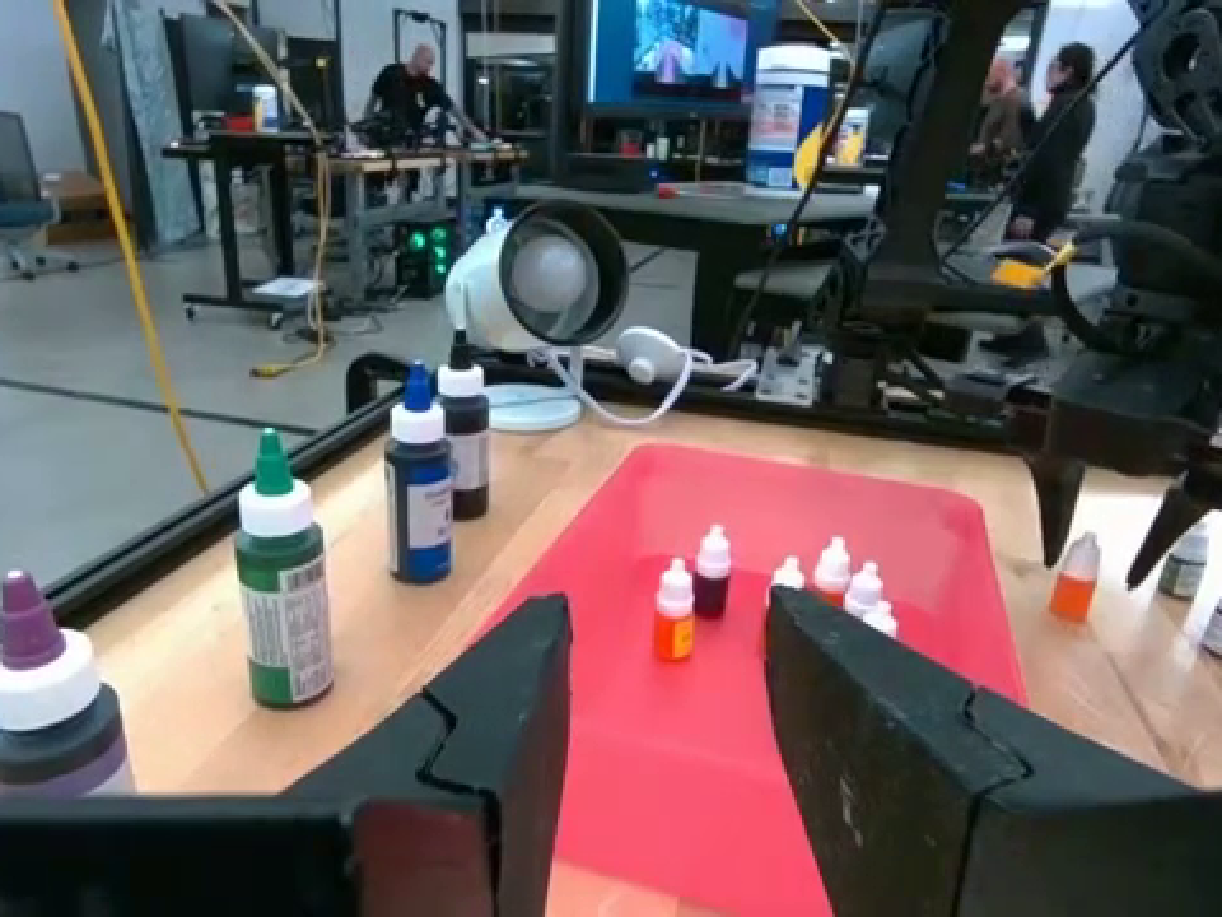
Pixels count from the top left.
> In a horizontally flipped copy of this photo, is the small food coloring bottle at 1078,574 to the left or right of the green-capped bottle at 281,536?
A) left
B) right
A
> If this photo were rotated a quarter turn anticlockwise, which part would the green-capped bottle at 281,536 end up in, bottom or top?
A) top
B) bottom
B
